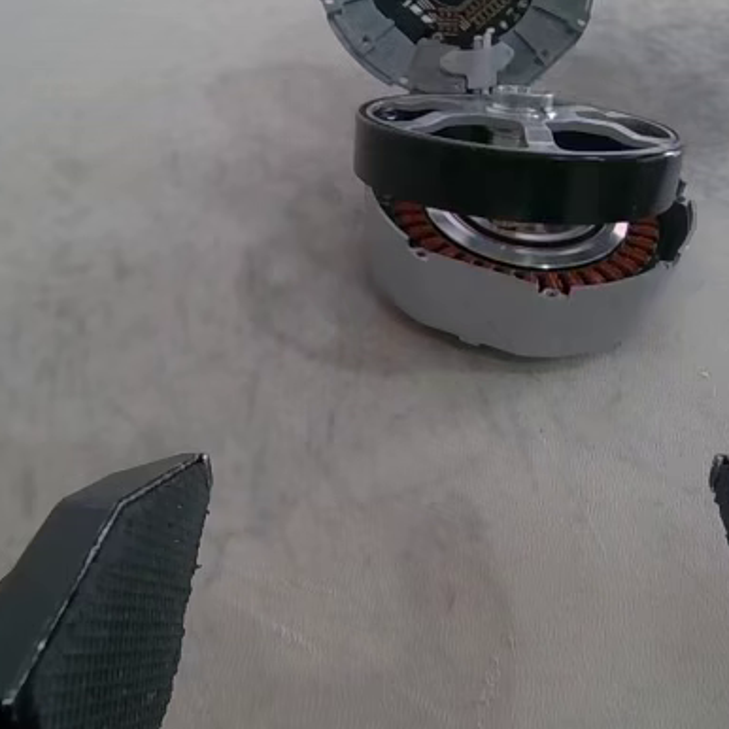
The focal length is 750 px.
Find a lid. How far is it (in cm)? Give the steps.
Position in the image: (435, 25)
Edges: (331, 25), (586, 25)
Apparent size = 586 − 331 = 255 px
Physical size ≈ 7.9 cm
Distance = focal length × physical size / apparent size = 750 × 7.9 / 255 = 23.2 cm
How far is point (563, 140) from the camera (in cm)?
20.3
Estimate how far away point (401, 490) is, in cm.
16.9
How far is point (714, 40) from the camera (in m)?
0.340
